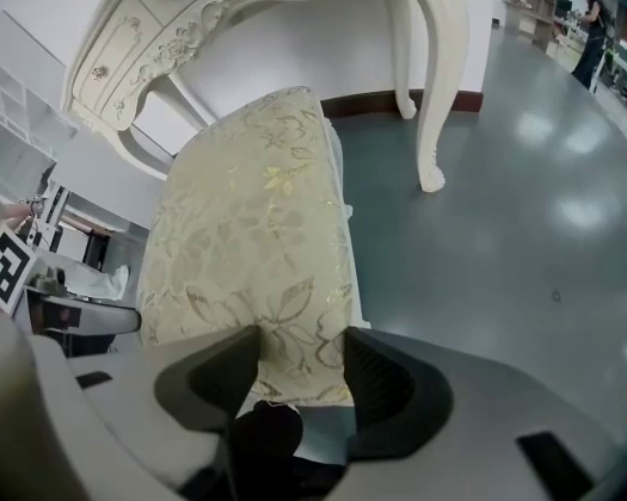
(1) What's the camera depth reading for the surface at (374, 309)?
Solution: 47.4 centimetres
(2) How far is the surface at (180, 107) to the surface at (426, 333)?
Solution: 125.5 centimetres
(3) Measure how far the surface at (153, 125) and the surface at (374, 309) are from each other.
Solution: 155.8 centimetres
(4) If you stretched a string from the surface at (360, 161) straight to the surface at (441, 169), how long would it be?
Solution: 29.3 centimetres
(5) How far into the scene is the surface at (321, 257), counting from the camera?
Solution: 10.4 centimetres
